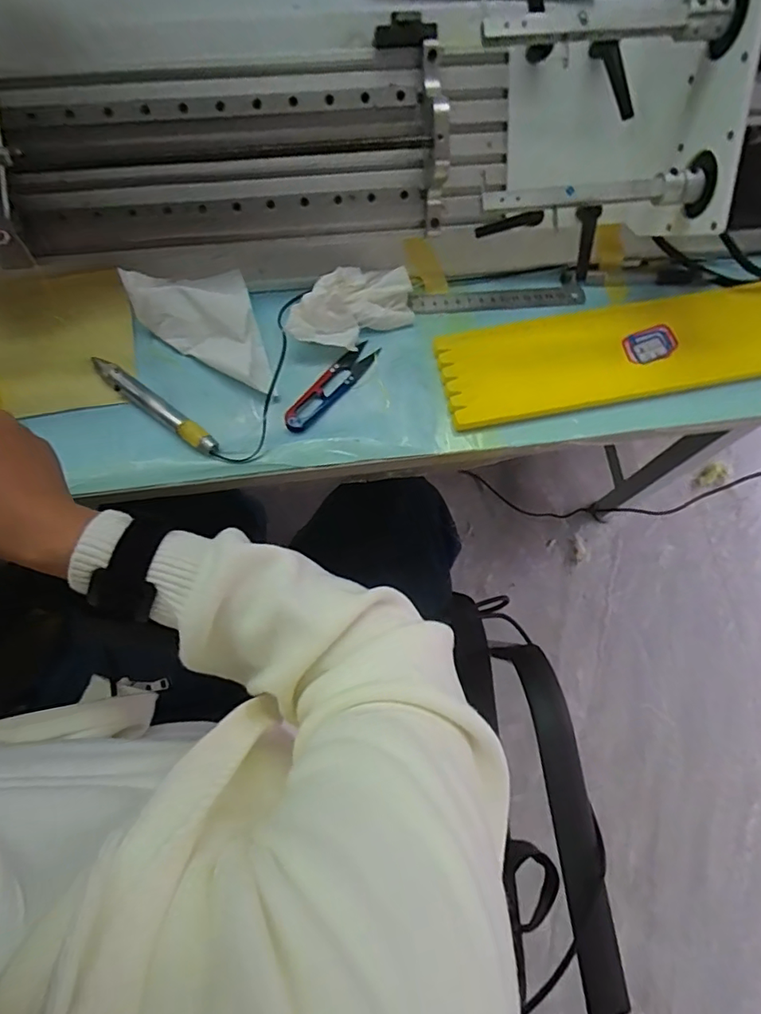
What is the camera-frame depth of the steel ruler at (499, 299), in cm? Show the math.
Edges: (411, 305), (584, 293)
Real size across the view: about 15.1 cm
Apparent size = sqrt((584 - 411)^2 + (305 - 293)^2) = 173 px
Focal length: about 530 px
Distance from the camera = focal length * real size / apparent size = 530 * 15.1 / 173 = 46.3 cm
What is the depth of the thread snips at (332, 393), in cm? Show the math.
Edges: (293, 433), (378, 349)
Real size across the view: about 9.6 cm
Apparent size = sqrt((378 - 293)^2 + (433 - 349)^2) = 120 px
Distance from the camera = focal length * real size / apparent size = 530 * 9.6 / 120 = 42.4 cm
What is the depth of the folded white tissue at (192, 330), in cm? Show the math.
Edges: (118, 272), (263, 343)
Real size across the view: about 12.6 cm
Apparent size = sqrt((263 - 118)^2 + (343 - 272)^2) = 161 px
Distance from the camera = focal length * real size / apparent size = 530 * 12.6 / 161 = 41.5 cm
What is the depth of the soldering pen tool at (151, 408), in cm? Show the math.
Edges: (91, 359), (219, 454)
Real size across the view: about 12.3 cm
Apparent size = sqrt((219 - 91)^2 + (454 - 359)^2) = 159 px
Distance from the camera = focal length * real size / apparent size = 530 * 12.3 / 159 = 41.0 cm
